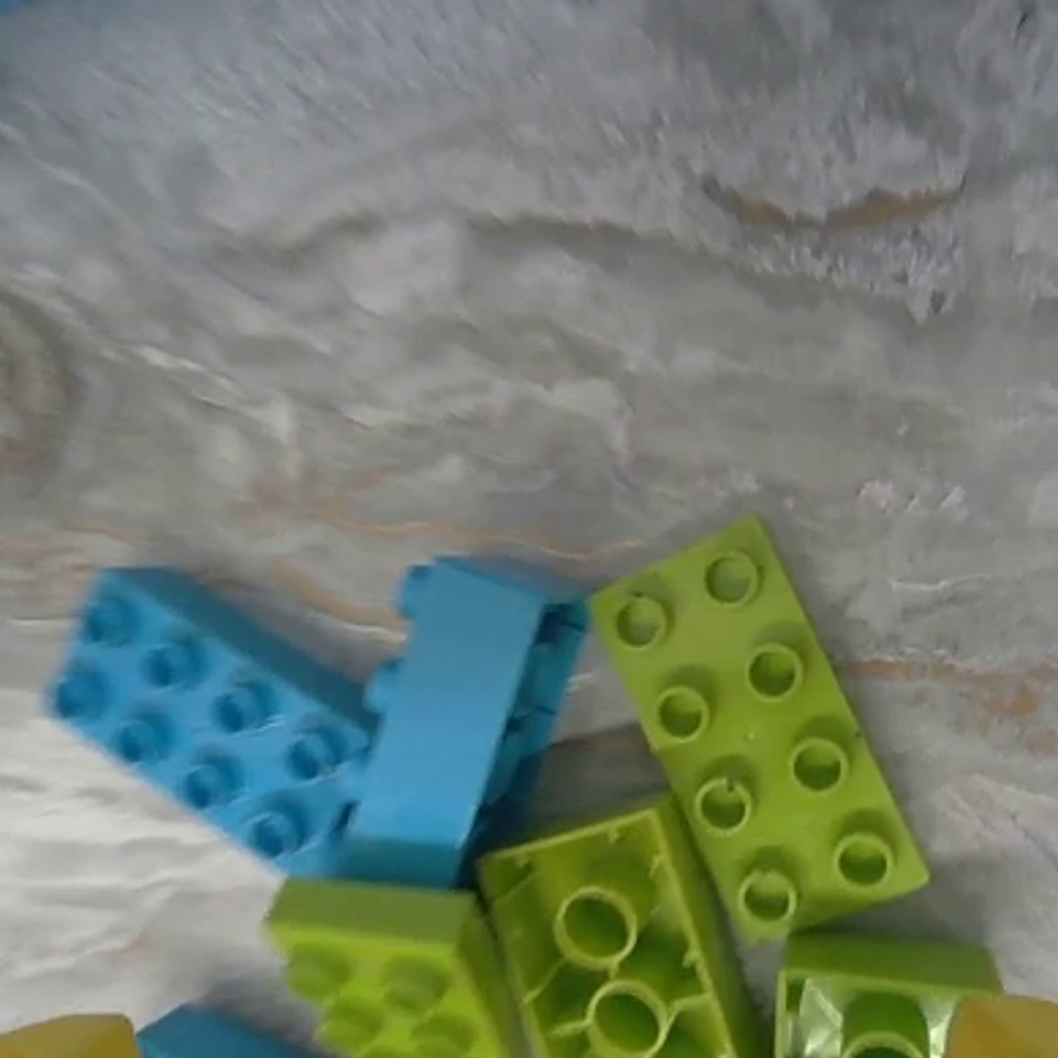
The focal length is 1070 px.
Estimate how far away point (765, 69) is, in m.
0.170
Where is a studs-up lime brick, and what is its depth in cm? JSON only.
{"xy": [749, 719], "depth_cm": 17.0}
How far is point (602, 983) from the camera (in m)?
0.176
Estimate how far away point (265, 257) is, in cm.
20.1
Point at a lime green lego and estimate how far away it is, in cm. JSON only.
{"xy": [398, 964], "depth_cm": 15.4}
